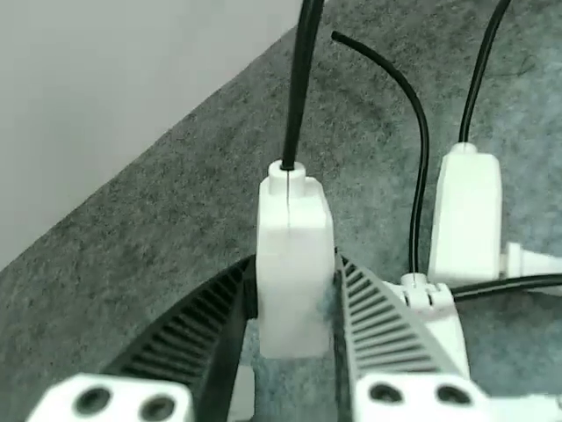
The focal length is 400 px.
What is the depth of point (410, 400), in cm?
7.2
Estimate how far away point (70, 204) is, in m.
0.255
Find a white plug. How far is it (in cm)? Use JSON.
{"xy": [527, 265], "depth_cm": 12.4}
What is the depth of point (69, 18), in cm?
17.7
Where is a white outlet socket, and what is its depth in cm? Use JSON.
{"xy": [293, 255], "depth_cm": 11.3}
